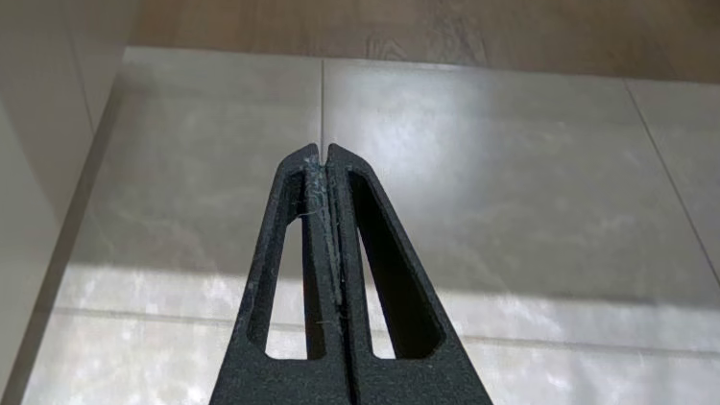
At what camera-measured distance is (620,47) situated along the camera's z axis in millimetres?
1454

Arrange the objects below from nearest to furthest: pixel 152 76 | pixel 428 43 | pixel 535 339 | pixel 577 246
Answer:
pixel 535 339
pixel 577 246
pixel 152 76
pixel 428 43

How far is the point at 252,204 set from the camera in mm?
996

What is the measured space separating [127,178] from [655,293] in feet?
2.74

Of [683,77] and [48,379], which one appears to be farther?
[683,77]

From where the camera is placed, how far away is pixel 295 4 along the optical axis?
140.9 centimetres

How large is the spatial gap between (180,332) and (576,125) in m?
0.83

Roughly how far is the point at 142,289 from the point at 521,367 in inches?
21.05

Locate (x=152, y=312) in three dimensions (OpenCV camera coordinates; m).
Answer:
(-0.290, 0.153, 0.848)

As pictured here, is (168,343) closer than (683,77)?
Yes

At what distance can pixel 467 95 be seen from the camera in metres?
1.26

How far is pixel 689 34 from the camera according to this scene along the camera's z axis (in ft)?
5.02

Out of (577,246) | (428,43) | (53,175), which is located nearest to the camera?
(53,175)

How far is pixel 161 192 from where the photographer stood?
988 mm

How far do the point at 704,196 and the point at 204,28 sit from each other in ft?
3.23

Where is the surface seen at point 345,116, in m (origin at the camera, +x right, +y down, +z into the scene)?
(-0.032, -0.159, 1.173)

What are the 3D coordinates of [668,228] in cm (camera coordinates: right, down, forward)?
(49.4, 4.2, 110.4)

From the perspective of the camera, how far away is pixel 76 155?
2.737 ft

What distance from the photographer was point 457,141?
1.17 m

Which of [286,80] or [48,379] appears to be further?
[286,80]

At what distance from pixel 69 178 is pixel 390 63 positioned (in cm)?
70.7

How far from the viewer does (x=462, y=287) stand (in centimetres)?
95.9

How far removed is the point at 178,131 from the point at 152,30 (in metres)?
0.32
